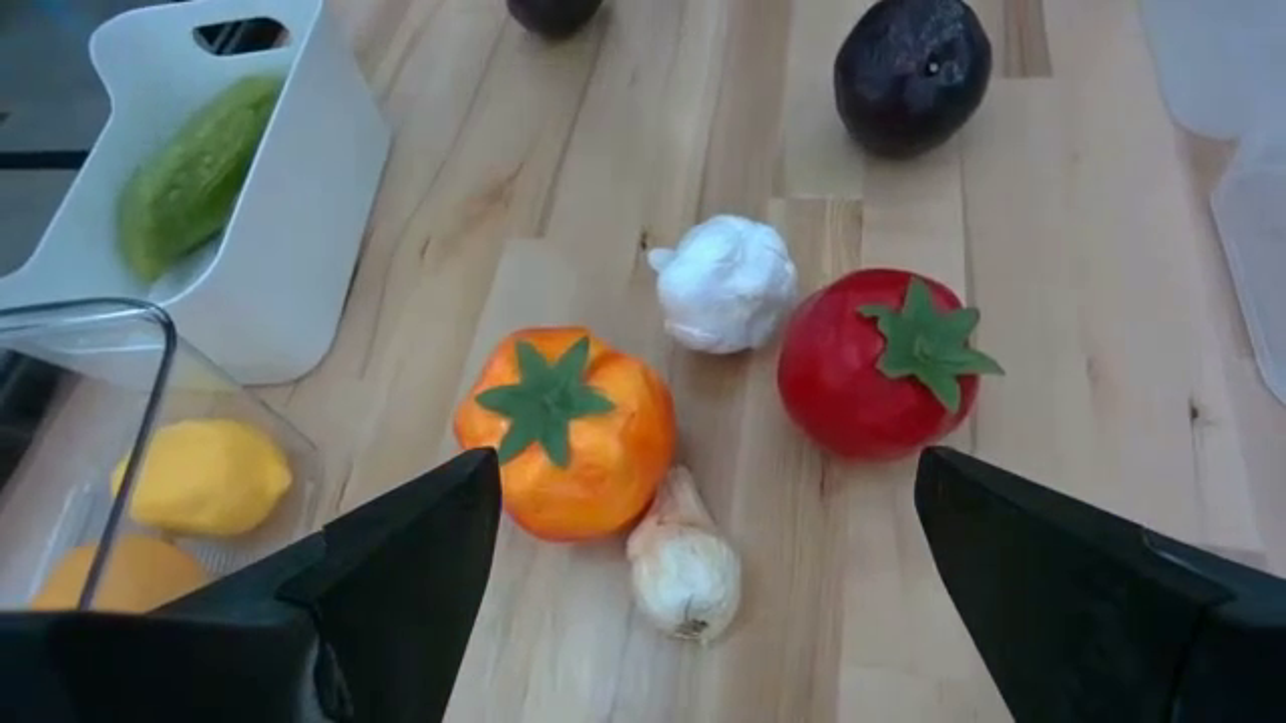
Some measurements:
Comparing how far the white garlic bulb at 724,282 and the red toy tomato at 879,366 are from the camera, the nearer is the red toy tomato.
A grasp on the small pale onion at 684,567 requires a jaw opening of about 3.6 centimetres.
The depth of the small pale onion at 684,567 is 21.2 centimetres.
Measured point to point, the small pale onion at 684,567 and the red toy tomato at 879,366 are 8.9 centimetres apart.
